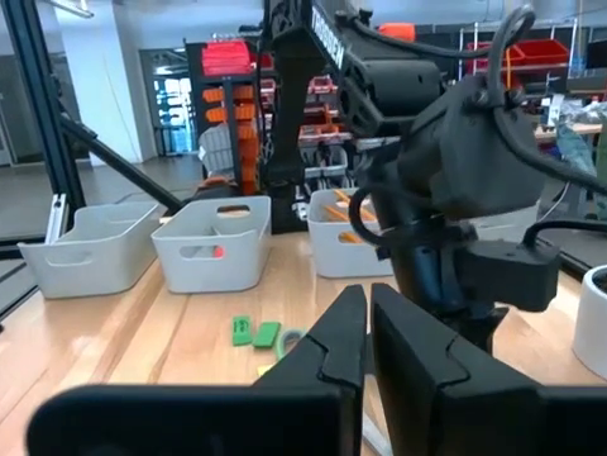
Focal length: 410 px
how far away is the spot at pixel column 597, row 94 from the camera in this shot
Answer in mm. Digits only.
3141
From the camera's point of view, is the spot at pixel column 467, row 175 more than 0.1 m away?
yep
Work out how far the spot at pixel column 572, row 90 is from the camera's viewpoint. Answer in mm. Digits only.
3289
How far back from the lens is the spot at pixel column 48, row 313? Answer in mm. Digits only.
531
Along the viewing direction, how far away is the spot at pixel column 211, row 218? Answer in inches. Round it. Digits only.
28
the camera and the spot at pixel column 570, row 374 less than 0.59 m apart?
yep
